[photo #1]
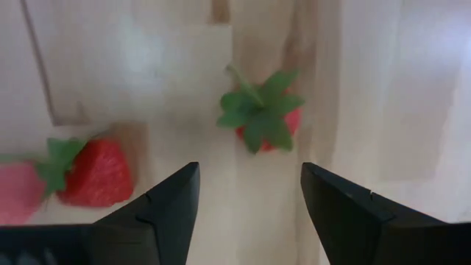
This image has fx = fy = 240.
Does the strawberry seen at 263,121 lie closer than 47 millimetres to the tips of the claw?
Yes.
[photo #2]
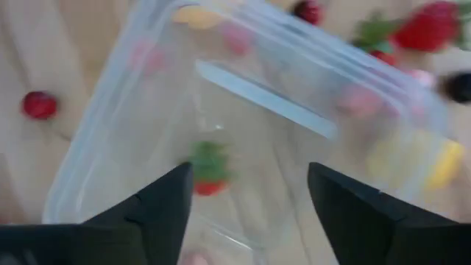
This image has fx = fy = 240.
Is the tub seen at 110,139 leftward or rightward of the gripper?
I'd say left.
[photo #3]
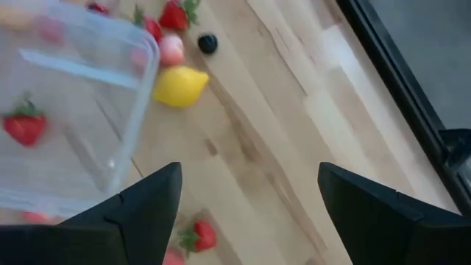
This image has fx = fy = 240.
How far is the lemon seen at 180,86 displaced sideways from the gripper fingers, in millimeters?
For the lemon seen at 180,86: 68 millimetres to the left.
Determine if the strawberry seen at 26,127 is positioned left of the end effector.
Yes.
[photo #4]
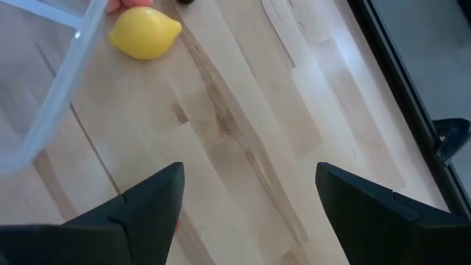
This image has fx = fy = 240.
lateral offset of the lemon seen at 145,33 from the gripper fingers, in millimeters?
Maybe 87 millimetres to the left.
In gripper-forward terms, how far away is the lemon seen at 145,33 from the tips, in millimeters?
The lemon seen at 145,33: 124 millimetres.
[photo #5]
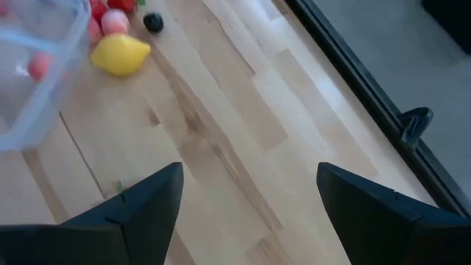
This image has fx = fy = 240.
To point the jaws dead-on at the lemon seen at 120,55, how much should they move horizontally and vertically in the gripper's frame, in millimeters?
Shift 135 millimetres to the left and 44 millimetres up.
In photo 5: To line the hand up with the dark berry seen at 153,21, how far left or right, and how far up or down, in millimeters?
You'd go 113 millimetres to the left and 80 millimetres up.
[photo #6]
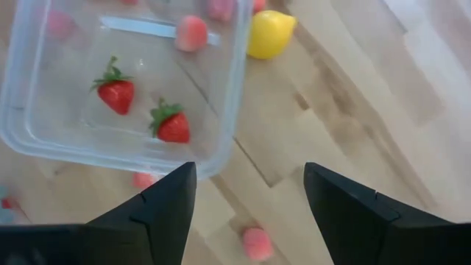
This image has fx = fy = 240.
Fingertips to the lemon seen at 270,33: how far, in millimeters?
That's about 161 millimetres.
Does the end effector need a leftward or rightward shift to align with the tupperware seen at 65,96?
Left, I think.
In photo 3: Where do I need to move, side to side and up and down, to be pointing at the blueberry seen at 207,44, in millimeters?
Jog 43 millimetres to the left and 54 millimetres up.
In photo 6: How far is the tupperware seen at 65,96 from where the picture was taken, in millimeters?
It's about 238 millimetres away.
